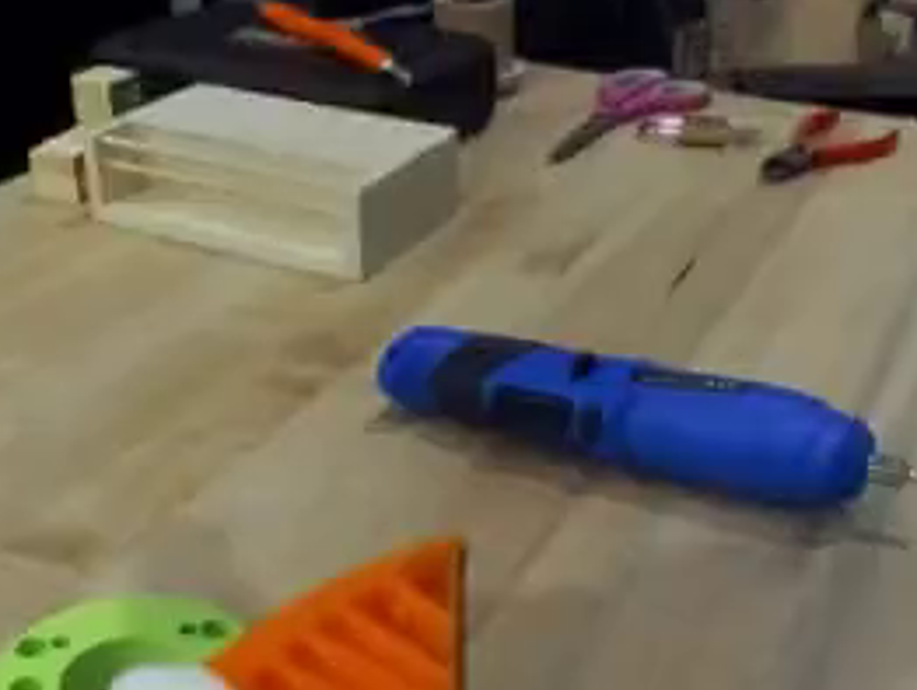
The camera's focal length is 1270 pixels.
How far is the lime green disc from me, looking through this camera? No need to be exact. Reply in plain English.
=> The image puts the lime green disc at a depth of 389 mm.
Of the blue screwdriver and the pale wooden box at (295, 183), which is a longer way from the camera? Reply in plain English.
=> Between the blue screwdriver and the pale wooden box at (295, 183), the greater distance from the camera belongs to the pale wooden box.
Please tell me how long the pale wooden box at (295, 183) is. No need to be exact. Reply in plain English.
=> End to end, the pale wooden box at (295, 183) spans about 212 mm.
